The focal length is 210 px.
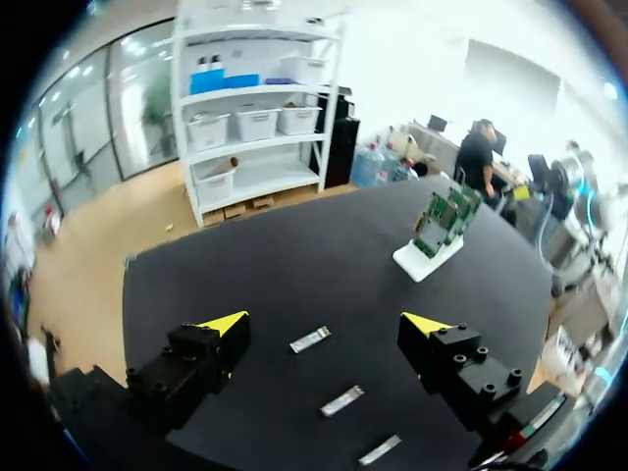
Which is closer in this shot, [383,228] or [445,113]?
[383,228]

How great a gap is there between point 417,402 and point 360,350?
12.0 cm

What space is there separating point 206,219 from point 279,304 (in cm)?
143.2

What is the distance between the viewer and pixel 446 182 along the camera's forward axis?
0.770 meters

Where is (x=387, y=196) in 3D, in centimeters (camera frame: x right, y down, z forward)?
(18.5, -12.7, 57.6)

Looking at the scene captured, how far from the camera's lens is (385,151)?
206.8cm

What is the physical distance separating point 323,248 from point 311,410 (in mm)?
282

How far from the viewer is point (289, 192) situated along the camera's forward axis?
185.8 cm

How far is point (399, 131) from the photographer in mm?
2053

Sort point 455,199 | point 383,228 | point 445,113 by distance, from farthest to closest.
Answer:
point 445,113 → point 383,228 → point 455,199

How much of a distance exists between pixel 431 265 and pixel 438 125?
2.849 metres

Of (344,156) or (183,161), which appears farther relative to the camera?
(344,156)

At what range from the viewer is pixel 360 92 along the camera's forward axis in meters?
1.904

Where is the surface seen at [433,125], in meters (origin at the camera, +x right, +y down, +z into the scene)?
(1.537, -1.615, 2.278)

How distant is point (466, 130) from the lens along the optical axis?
2.306 m

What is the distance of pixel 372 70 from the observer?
1.731 metres

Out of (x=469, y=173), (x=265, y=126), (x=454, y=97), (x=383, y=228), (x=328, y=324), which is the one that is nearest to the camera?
(x=328, y=324)

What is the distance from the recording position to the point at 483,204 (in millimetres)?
684

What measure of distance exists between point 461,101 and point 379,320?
11.782ft

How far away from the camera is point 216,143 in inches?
45.19

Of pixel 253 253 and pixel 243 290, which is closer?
pixel 243 290

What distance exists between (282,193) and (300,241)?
1.528 m

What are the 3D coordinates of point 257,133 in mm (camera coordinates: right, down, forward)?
(-461, -739, 1252)
